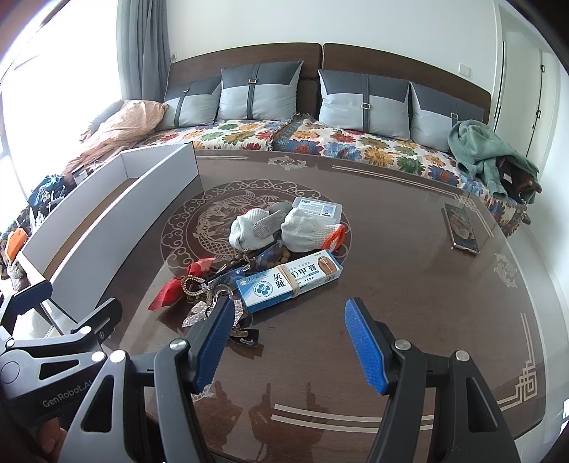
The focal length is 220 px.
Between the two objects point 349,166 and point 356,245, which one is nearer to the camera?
point 356,245

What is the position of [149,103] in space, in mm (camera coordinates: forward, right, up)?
(1171, -1070, 1090)

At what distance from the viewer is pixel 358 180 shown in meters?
0.536

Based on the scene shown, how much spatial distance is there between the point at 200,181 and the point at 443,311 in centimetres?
61.1

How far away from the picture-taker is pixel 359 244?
1.212 ft

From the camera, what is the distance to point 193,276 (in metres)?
0.283

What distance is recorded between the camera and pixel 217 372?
0.721 feet

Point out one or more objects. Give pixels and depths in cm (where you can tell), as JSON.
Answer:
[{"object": "phone", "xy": [461, 228], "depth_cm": 39.4}, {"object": "dark glass-topped table", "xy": [391, 285]}, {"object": "red snack packet", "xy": [167, 292], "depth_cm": 25.7}, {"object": "clear plastic case", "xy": [318, 208]}, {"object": "blue-and-white ointment carton", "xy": [290, 279], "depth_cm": 28.6}]

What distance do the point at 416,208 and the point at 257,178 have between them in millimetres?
398

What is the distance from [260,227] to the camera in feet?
1.047

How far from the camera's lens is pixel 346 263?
13.41 inches

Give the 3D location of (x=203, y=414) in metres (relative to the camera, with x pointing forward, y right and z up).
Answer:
(0.180, -0.095, -0.192)

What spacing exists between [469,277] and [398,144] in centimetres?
97.1

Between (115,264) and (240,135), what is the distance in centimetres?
92.9

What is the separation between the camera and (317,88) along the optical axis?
1.174 meters

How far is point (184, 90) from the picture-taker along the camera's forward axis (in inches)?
48.11

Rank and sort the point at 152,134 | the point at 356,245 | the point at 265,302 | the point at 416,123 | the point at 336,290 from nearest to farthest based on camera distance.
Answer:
the point at 265,302 < the point at 336,290 < the point at 356,245 < the point at 416,123 < the point at 152,134

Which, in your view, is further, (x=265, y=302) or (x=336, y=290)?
(x=336, y=290)
